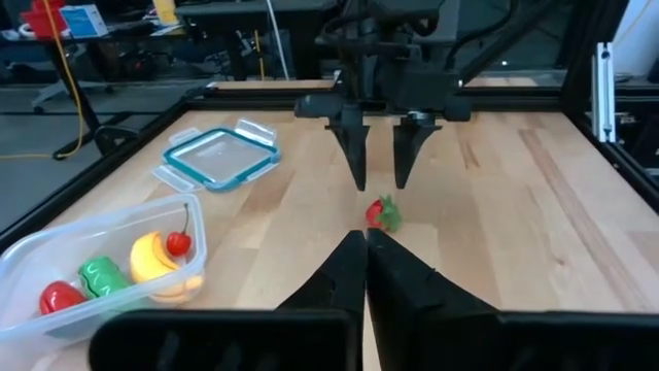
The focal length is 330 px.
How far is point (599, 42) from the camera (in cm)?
50.1
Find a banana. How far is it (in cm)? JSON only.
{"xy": [151, 264], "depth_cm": 30.3}
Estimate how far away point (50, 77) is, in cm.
340.1
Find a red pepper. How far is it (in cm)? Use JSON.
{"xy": [179, 241], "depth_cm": 34.7}
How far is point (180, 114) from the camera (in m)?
0.673
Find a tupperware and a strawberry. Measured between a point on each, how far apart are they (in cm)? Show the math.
Tupperware: pixel (44, 258), depth ≈ 32.8 cm
Strawberry: pixel (383, 214), depth ≈ 35.4 cm
Offset in the image plane ≈ 34.3 cm
Depth offset = 35.4 - 32.8 = 2.6 cm
Distance = sqrt(offset in the image plane^2 + depth offset^2) = sqrt(34.3^2 + 2.6^2) = 34.4 cm
